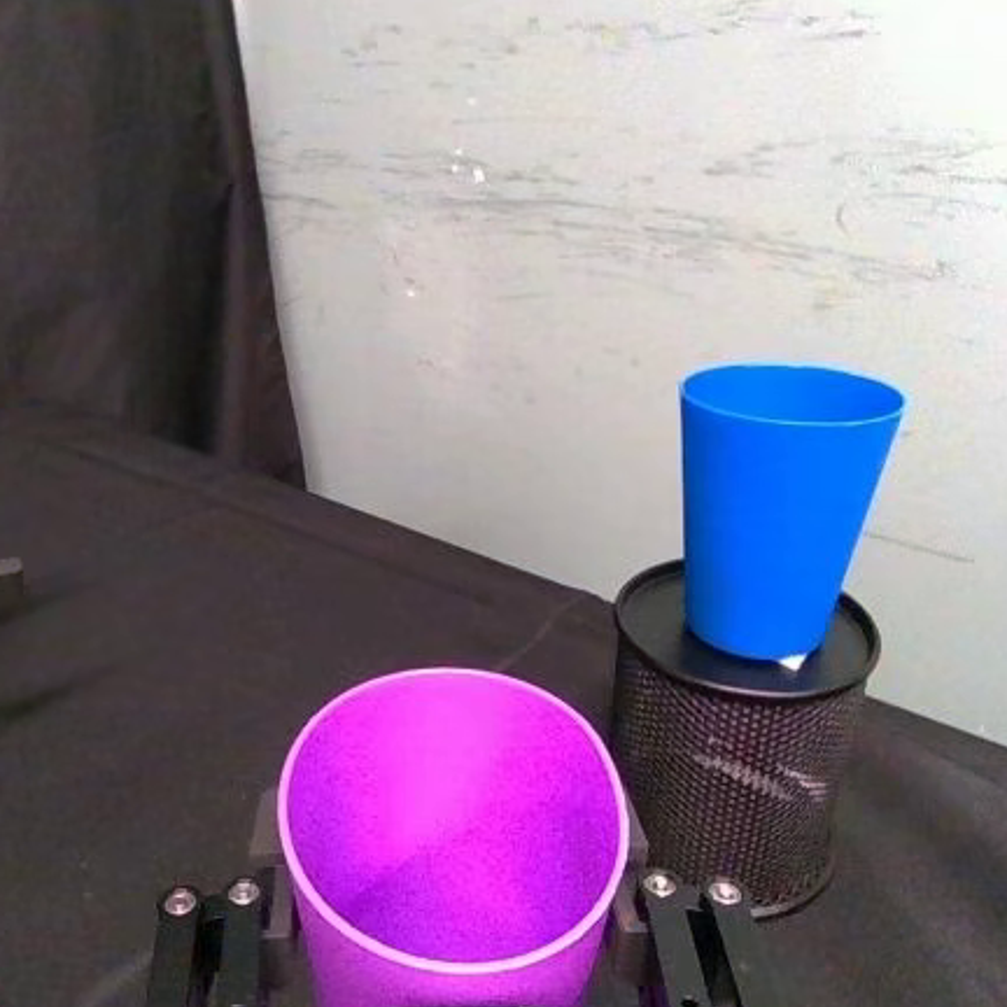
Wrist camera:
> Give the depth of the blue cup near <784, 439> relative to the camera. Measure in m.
Somewhere near 0.252 metres.
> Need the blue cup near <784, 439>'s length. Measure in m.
About 0.095 metres, I think.
